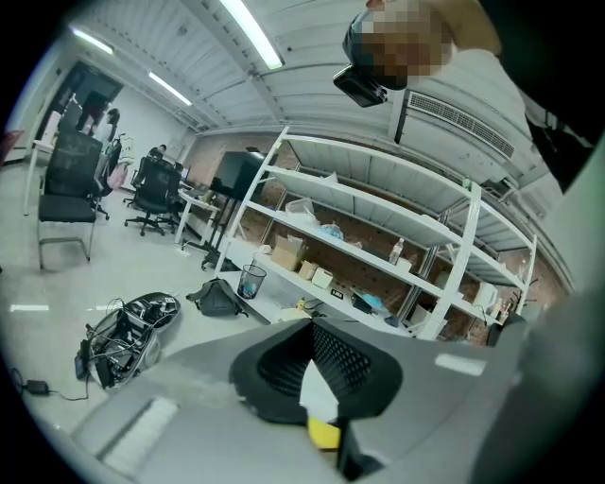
<question>Locate a black bag and estimate the distance from the camera (millimetres).</question>
<answer>(219, 300), 1071 mm</answer>
